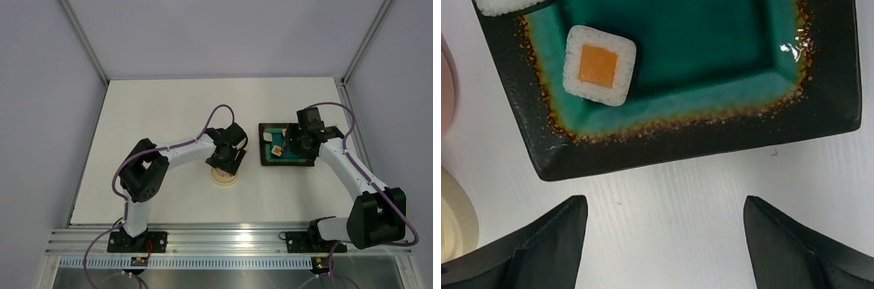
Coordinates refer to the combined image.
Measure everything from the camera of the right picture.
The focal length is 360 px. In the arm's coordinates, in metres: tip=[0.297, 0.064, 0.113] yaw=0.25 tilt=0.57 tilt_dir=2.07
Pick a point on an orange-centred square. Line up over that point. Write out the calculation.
Orange-centred square: pixel (600, 65)
Where the gripper would land: (685, 147)
Error right in the picture: about -0.048 m
Error up in the picture: about 0.049 m
Picture right, in the arm's axes = (cos(yaw), sin(yaw)) = (cos(0.25), sin(0.25)) = (0.969, 0.247)
Picture up, in the arm's axes = (-sin(yaw), cos(yaw)) = (-0.247, 0.969)
Move = error right * picture right + error up * picture up = -0.048 * (0.969, 0.247) + 0.049 * (-0.247, 0.969) = (-0.059, 0.036) m
Target = tip + move = (0.297, 0.064) + (-0.059, 0.036) = (0.238, 0.100) m
Length of the move = sqrt((-0.059)^2 + 0.036^2) = 0.069 m
Already lined up (within 0.02 m)? 0.069 >= 0.02, so no
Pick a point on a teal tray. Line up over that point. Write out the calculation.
Teal tray: pixel (813, 116)
Where the gripper would land: (685, 147)
Error right in the picture: about 0.074 m
Error up in the picture: about 0.021 m
Picture right, in the arm's axes = (cos(yaw), sin(yaw)) = (cos(0.25), sin(0.25)) = (0.969, 0.247)
Picture up, in the arm's axes = (-sin(yaw), cos(yaw)) = (-0.247, 0.969)
Move = error right * picture right + error up * picture up = 0.074 * (0.969, 0.247) + 0.021 * (-0.247, 0.969) = (0.067, 0.039) m
Target = tip + move = (0.297, 0.064) + (0.067, 0.039) = (0.364, 0.103) m
Length of the move = sqrt(0.067^2 + 0.039^2) = 0.078 m
Already lined up (within 0.02 m)? 0.078 >= 0.02, so no
